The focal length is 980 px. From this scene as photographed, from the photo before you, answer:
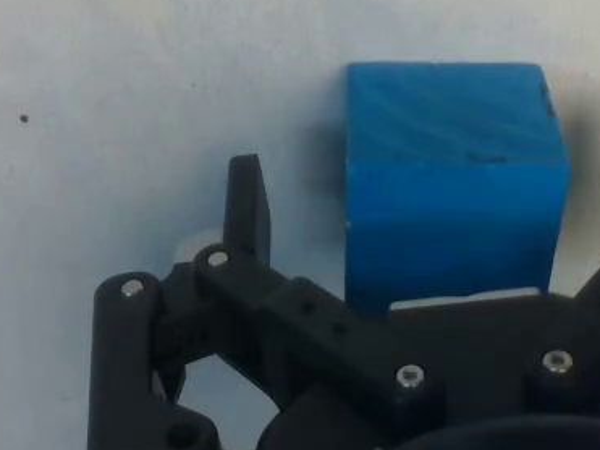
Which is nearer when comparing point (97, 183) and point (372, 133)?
point (372, 133)

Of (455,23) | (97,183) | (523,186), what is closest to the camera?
(523,186)

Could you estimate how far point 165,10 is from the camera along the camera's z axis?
24.8 centimetres

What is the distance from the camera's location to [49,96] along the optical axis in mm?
263

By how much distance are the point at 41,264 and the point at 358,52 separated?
4.55 inches

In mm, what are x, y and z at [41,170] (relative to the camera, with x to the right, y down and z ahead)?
(-72, -15, 276)

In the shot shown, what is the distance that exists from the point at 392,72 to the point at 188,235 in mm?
79

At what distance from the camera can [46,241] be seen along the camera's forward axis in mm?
290

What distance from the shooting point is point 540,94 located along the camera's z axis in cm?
23.8

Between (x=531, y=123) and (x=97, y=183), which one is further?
(x=97, y=183)

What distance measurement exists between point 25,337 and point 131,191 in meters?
0.069

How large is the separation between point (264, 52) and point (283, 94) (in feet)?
0.041

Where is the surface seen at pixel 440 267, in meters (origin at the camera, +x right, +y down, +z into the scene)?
(0.033, 0.010, 0.227)

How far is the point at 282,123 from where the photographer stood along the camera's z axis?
265 mm

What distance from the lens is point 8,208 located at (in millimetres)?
283

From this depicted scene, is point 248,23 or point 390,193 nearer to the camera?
point 390,193

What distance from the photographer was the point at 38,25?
25.1 cm

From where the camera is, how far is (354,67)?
0.252 meters

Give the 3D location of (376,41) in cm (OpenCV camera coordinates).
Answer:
(1.9, -4.6, 25.0)

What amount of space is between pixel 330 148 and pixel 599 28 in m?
0.074

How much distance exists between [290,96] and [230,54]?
0.019 metres

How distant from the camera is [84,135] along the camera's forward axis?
26.9cm

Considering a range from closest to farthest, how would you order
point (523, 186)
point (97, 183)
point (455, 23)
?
point (523, 186), point (455, 23), point (97, 183)
